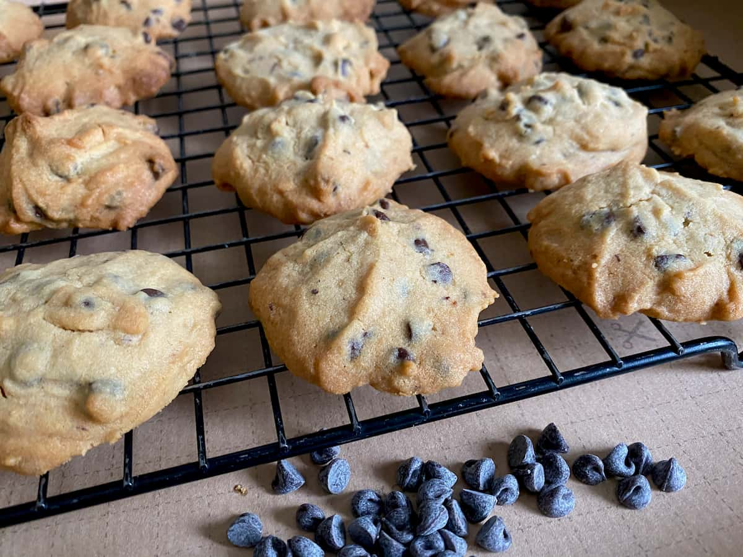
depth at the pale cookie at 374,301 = 23 cm
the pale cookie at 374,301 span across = 7 cm
